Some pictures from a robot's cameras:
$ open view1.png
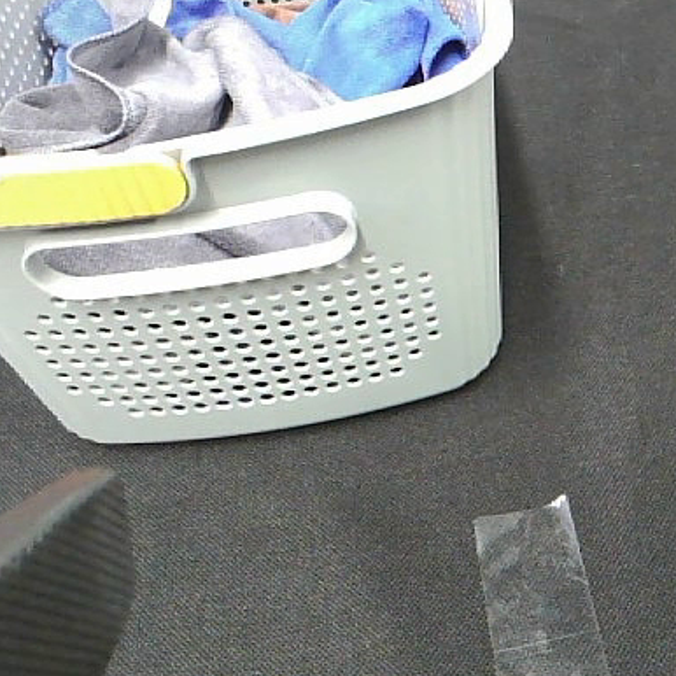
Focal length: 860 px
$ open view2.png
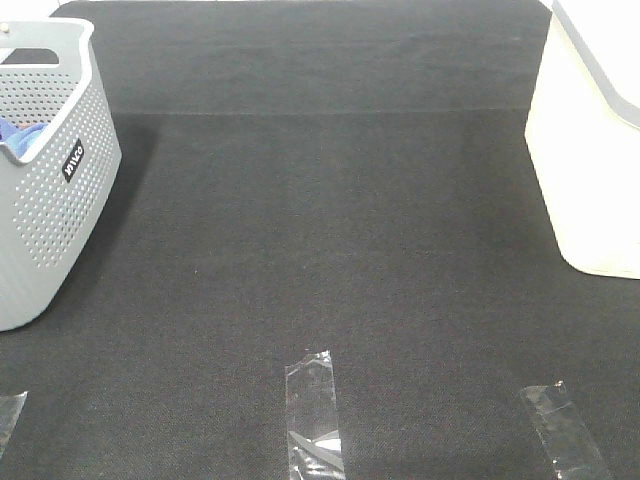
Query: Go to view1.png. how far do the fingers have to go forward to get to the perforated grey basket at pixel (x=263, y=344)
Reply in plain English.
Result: The remaining forward travel before the fingers are even with the perforated grey basket at pixel (x=263, y=344) is 24.0 cm.
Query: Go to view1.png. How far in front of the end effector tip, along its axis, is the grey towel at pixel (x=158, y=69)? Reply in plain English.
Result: Projected onto the approach axis, the distance from the fingertips to the grey towel at pixel (x=158, y=69) comes to 39.5 cm.
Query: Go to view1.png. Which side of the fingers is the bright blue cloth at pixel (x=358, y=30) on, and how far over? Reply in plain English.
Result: With respect to the gripper tips, the lateral displacement of the bright blue cloth at pixel (x=358, y=30) is 5.8 cm left.
